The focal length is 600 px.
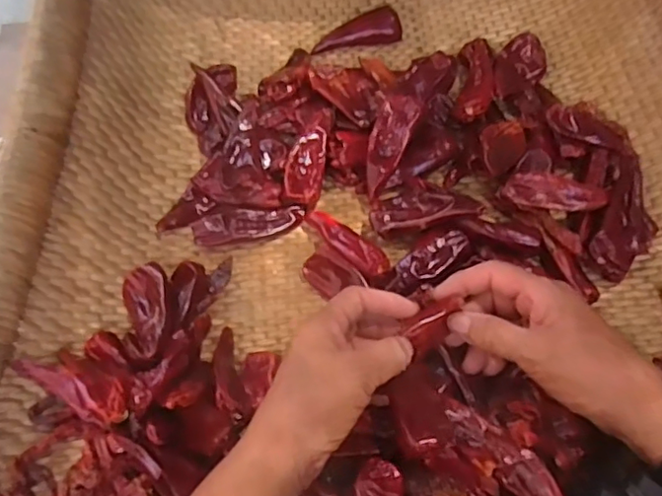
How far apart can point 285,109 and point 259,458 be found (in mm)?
333

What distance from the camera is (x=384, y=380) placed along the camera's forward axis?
0.348 m

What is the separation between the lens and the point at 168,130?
1.779ft

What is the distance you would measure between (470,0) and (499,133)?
20.2cm

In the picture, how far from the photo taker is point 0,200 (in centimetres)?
41.9

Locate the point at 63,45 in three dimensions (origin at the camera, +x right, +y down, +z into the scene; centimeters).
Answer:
(-22.2, -16.8, 47.7)

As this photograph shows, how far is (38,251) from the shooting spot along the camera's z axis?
430mm

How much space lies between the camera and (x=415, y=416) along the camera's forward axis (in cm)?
35.7

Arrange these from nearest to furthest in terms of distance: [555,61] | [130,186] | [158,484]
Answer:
[158,484] < [130,186] < [555,61]

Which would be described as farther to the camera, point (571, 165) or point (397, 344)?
point (571, 165)

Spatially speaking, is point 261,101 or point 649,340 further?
point 261,101

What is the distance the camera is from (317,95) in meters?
0.541

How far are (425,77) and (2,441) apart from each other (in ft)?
1.454

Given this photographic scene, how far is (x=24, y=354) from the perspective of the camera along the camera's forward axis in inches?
15.93

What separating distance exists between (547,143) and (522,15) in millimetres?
168

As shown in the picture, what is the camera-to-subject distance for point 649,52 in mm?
515

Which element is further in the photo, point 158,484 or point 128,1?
point 128,1

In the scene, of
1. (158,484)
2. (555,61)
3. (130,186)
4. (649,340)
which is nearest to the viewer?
(158,484)

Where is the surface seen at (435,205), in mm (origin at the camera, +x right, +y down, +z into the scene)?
(81, -33, 468)

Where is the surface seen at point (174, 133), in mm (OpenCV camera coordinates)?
(-146, -107, 545)

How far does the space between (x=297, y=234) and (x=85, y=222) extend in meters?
0.172

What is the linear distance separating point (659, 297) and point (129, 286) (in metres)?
0.401

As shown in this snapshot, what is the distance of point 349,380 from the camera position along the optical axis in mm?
333
